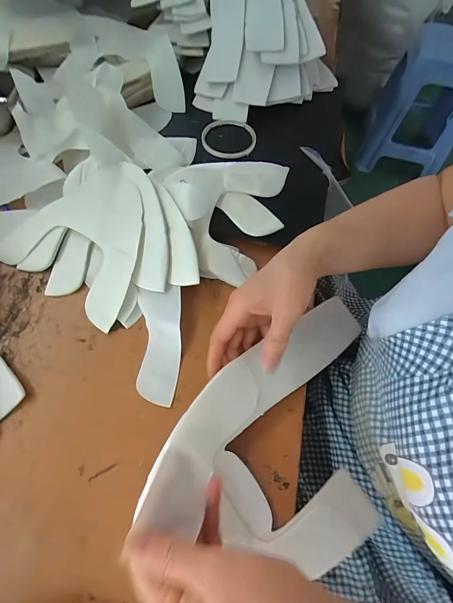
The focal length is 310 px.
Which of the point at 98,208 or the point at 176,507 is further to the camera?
the point at 98,208

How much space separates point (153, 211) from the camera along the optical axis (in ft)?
1.24

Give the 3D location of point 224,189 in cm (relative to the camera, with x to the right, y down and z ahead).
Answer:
(-0.3, -15.1, 41.8)

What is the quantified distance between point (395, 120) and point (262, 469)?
4.616ft

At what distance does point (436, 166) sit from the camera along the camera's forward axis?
133.6cm

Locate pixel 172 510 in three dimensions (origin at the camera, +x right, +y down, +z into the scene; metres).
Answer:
(-0.039, 0.153, 0.225)

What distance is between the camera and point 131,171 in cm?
40.5

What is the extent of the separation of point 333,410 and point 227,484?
0.492 ft

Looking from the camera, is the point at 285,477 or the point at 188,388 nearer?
the point at 285,477

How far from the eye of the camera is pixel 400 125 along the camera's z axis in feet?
4.04

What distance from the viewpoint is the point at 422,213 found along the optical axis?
342mm

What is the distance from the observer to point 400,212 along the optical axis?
0.34m

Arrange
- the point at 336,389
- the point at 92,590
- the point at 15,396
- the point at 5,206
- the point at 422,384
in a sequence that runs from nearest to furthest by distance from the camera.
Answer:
1. the point at 422,384
2. the point at 92,590
3. the point at 15,396
4. the point at 336,389
5. the point at 5,206

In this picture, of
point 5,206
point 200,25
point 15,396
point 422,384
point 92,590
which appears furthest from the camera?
point 200,25

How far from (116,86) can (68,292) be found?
0.31 meters

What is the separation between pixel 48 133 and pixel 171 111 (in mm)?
189

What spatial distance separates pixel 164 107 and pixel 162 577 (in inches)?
22.93

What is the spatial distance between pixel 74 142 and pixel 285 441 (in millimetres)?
487

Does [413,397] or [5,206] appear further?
[5,206]

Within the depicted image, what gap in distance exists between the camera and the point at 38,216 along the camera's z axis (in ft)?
1.32

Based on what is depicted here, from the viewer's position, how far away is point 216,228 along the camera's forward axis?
1.318 feet

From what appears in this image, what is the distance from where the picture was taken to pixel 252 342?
338 millimetres

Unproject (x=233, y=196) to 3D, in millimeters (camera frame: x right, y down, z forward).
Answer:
(9, -142, 417)
